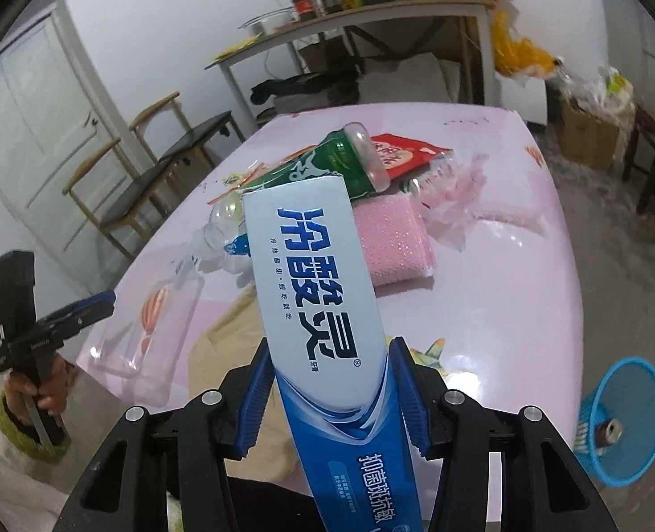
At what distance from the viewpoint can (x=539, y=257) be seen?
0.175 metres

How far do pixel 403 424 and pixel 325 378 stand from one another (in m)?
0.036

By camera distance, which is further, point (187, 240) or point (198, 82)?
point (198, 82)

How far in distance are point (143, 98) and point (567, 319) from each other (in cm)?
182.7

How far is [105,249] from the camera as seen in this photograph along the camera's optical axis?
126.6cm

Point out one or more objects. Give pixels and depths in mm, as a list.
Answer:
- tabletop (506, 297): 164 mm
- toothpaste box (323, 323): 104 mm

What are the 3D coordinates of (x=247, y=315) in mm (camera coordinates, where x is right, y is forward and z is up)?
(-67, 222, -41)

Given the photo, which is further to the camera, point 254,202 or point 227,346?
point 227,346

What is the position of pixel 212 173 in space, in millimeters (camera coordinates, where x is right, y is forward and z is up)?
(-228, 489, 184)

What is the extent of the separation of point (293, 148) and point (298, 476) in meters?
0.449

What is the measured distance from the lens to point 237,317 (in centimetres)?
22.4

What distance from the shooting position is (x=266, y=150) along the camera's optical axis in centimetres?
47.1

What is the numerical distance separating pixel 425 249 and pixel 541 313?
103mm

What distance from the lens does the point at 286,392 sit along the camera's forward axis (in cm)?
9.5

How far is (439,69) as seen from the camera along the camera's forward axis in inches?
39.35

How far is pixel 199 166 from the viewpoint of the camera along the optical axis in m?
1.235

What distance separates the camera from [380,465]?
3.30 inches

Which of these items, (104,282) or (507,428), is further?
(104,282)
